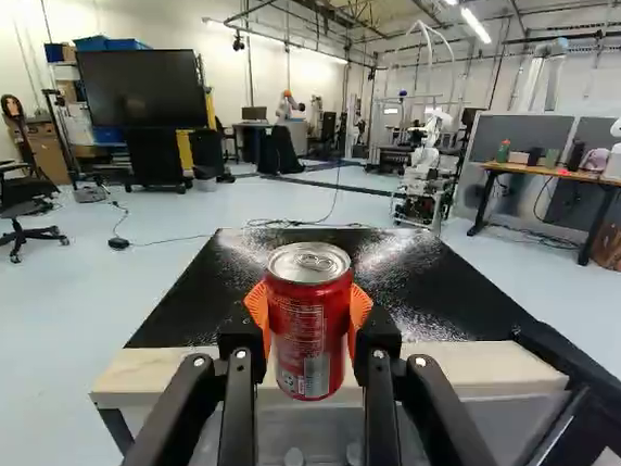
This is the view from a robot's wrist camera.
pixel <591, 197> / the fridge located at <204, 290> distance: 3.53 metres
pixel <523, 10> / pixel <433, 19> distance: 2.05 metres
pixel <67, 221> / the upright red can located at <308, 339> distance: 3.81 metres
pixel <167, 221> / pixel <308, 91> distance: 6.41 metres
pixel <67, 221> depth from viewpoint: 2.87 metres
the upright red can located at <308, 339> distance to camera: 0.17 metres
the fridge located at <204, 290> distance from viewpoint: 0.36 metres
